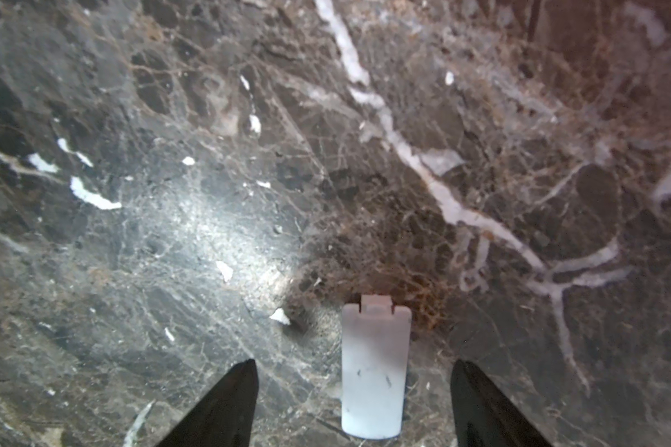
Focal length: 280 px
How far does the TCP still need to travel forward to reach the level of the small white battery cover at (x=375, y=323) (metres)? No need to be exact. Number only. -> 0.01
